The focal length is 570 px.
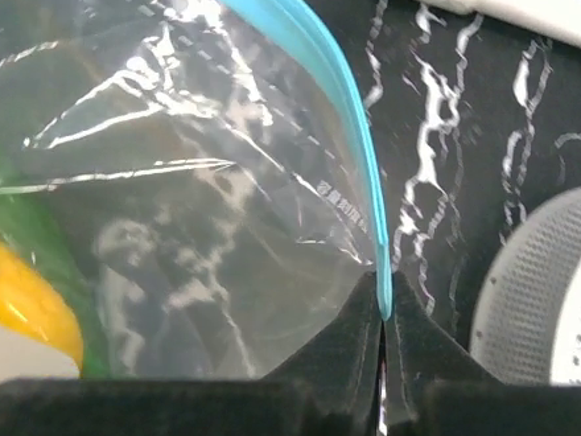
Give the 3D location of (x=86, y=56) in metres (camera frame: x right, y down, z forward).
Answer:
(-0.082, -0.067, 0.252)

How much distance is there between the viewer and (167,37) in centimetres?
25.8

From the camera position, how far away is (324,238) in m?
0.27

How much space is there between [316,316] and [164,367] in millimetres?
69

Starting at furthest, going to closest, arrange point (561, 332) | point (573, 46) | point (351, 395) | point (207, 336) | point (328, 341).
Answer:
point (573, 46), point (207, 336), point (561, 332), point (328, 341), point (351, 395)

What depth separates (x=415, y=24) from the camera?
0.29 metres

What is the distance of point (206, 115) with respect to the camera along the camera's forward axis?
0.26 m

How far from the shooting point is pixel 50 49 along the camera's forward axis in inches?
9.82

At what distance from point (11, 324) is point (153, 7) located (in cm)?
14.0

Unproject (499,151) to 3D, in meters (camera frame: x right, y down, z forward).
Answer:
(0.117, -0.037, 0.306)

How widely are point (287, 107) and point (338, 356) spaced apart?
0.626 ft

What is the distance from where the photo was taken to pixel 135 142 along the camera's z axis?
25.5 cm

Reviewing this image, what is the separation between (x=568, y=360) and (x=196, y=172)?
0.602 ft

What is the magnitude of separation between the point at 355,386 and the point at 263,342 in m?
0.19

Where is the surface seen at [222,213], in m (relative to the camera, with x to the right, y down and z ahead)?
(-0.029, -0.002, 0.262)

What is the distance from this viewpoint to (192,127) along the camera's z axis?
26.0 cm

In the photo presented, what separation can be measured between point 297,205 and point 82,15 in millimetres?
119

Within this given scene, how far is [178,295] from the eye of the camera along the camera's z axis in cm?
26.0

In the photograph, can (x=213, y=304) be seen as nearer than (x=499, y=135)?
Yes

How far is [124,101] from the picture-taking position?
254mm

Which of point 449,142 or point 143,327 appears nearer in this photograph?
point 143,327

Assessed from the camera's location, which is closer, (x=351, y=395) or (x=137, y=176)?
(x=351, y=395)

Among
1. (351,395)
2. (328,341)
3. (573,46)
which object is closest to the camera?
(351,395)
